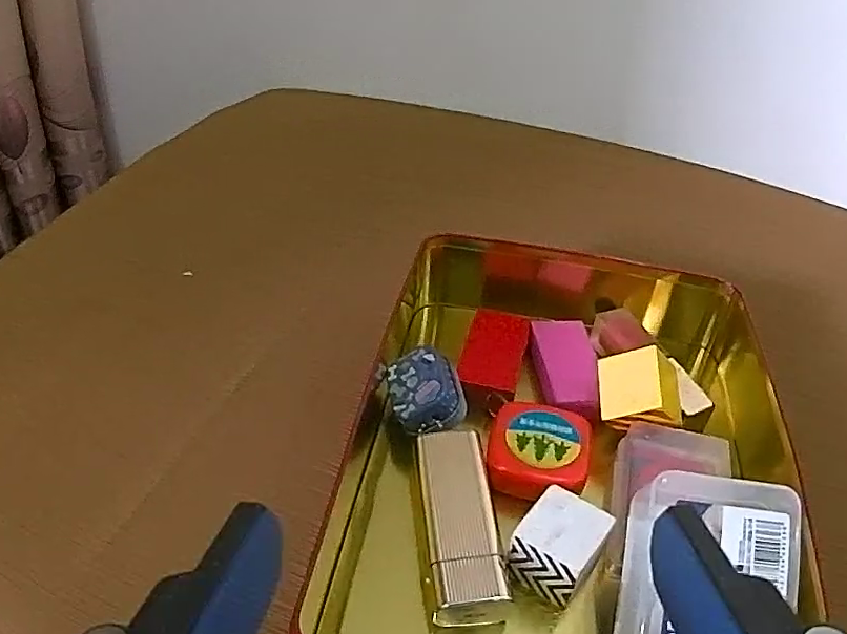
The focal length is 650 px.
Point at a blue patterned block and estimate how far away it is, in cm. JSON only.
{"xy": [425, 395], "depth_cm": 28.8}
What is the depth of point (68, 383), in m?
0.339
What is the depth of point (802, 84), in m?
0.545
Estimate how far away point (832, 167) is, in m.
0.572
